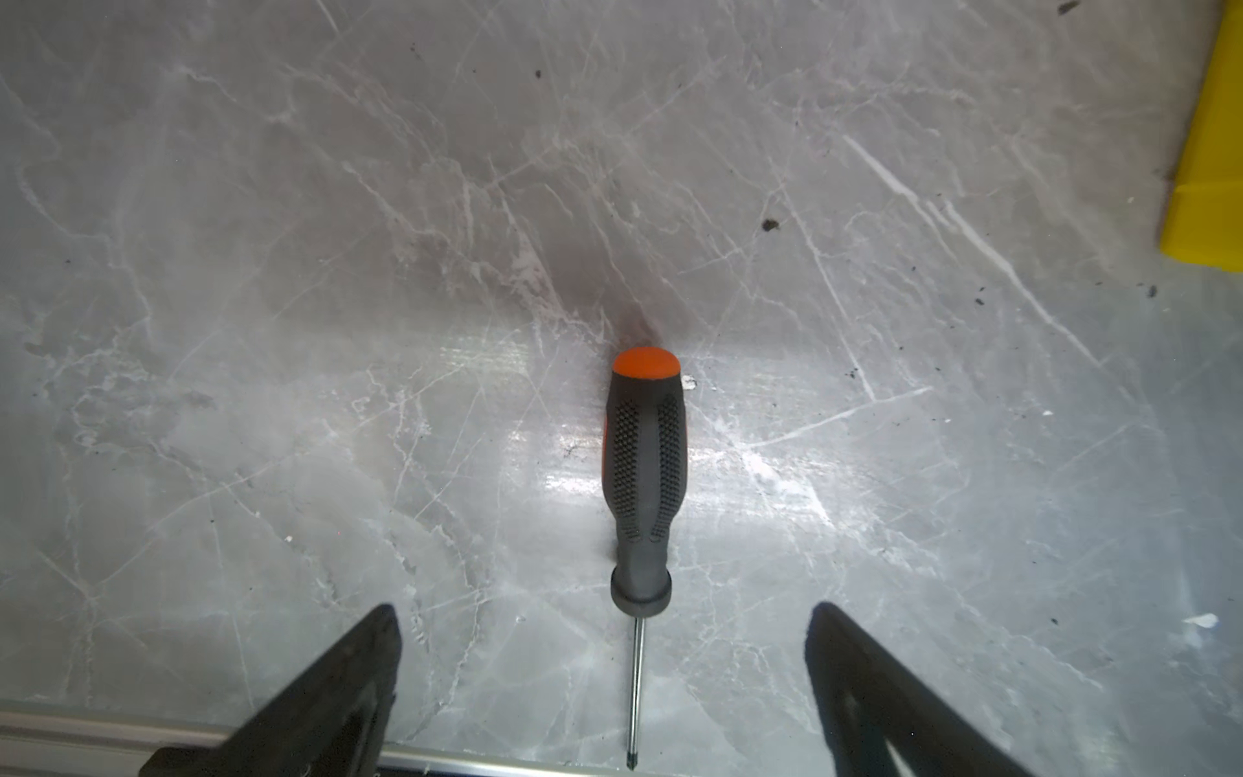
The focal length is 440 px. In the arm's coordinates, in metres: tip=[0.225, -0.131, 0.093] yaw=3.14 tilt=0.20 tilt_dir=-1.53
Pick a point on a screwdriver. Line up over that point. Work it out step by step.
Screwdriver: pixel (645, 411)
Spot straight below the gripper: (614, 495)
Gap right in the image ≈ 0.010 m
Gap up in the image ≈ 0.028 m
Image right, in the arm's axes = (cos(yaw), sin(yaw)) = (cos(3.14), sin(3.14)) = (-1.000, 0.002)
Image up, in the arm's axes = (-sin(yaw), cos(yaw)) = (-0.002, -1.000)
Move = gap right · image right + gap up · image up = 0.010 · (-1.000, 0.002) + 0.028 · (-0.002, -1.000) = (-0.010, -0.028) m
New position = tip + move = (0.225, -0.131) + (-0.010, -0.028) = (0.215, -0.159) m
Length of the move = √((-0.010)² + (-0.028)²) = 0.030 m
Already lined up (within 0.02 m)? 0.030 ≥ 0.02, so no
